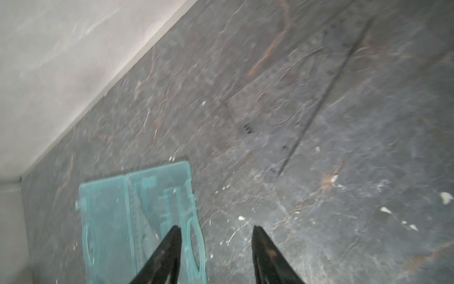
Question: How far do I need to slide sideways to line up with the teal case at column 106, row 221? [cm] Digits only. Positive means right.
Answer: -24.8

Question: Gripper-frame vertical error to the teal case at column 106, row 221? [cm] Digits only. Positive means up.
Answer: -21.1

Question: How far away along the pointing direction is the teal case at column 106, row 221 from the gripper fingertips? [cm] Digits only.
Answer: 17.4

